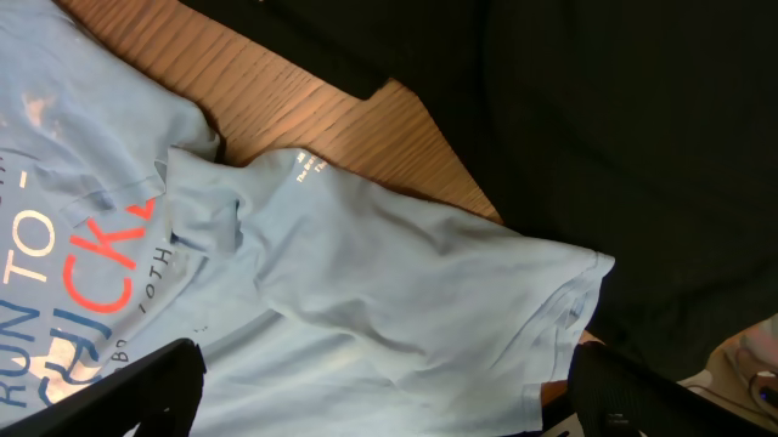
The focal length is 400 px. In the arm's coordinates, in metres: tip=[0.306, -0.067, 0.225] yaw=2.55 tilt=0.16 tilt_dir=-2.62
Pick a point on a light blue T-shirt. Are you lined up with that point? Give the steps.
Light blue T-shirt: pixel (384, 319)
Going straight down, the gripper lands at: (367, 178)
Error right in the picture ≈ 0.014 m
Error up in the picture ≈ -0.127 m
Picture right, in the arm's axes = (cos(yaw), sin(yaw)) = (cos(2.55), sin(2.55)) = (-0.830, 0.558)
Picture up, in the arm's axes = (-sin(yaw), cos(yaw)) = (-0.558, -0.830)
Move = error right × picture right + error up × picture up = 0.014 × (-0.830, 0.558) + (-0.127) × (-0.558, -0.830) = (0.059, 0.113) m
Target = tip + move = (0.306, -0.067) + (0.059, 0.113) = (0.365, 0.046) m
Length of the move = √(0.059² + 0.113²) = 0.127 m
Lined up (within 0.02 m)? 0.127 ≥ 0.02, so no
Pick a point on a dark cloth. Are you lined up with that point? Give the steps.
Dark cloth: pixel (601, 101)
Going straight down, the gripper lands at: (367, 178)
Error right in the picture ≈ 0.181 m
Error up in the picture ≈ 0.062 m
Picture right, in the arm's axes = (cos(yaw), sin(yaw)) = (cos(2.55), sin(2.55)) = (-0.830, 0.558)
Picture up, in the arm's axes = (-sin(yaw), cos(yaw)) = (-0.558, -0.830)
Move = error right × picture right + error up × picture up = 0.181 × (-0.830, 0.558) + 0.062 × (-0.558, -0.830) = (-0.185, 0.050) m
Target = tip + move = (0.306, -0.067) + (-0.185, 0.050) = (0.121, -0.017) m
Length of the move = √((-0.185)² + 0.050²) = 0.192 m
Lined up (within 0.02 m)? 0.192 ≥ 0.02, so no
